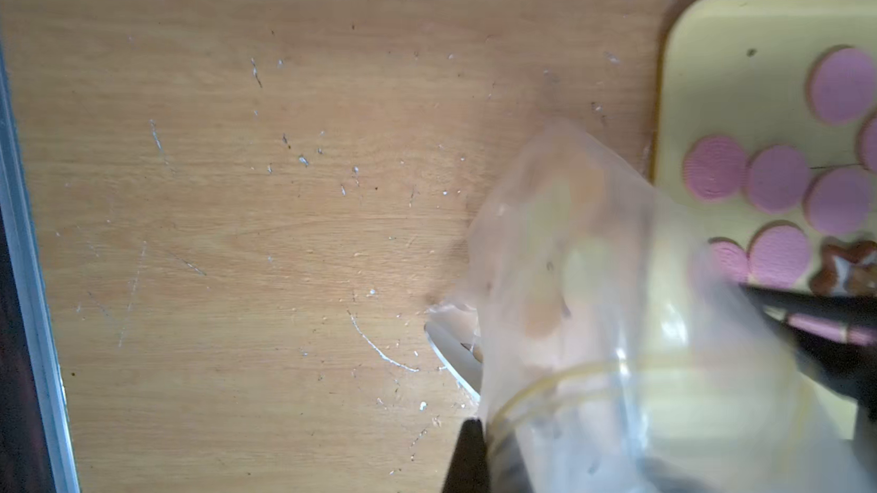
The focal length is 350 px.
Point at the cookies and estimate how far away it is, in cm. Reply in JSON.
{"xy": [837, 202], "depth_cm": 24.9}
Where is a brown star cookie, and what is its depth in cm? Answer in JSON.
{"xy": [848, 273], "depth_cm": 25.6}
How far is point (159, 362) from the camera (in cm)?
26.8
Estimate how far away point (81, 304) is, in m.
0.260
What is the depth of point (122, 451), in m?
0.279
